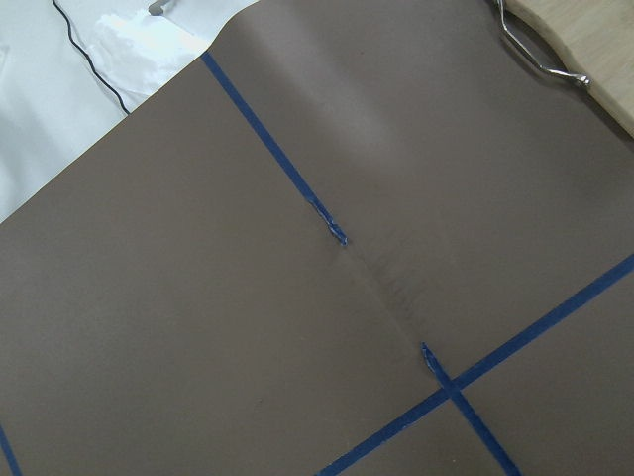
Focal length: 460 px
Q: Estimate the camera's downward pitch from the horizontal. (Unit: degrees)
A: 73°.
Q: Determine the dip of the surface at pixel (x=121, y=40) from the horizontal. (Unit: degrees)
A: 5°.
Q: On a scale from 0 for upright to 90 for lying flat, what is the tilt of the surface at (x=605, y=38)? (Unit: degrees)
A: 88°.
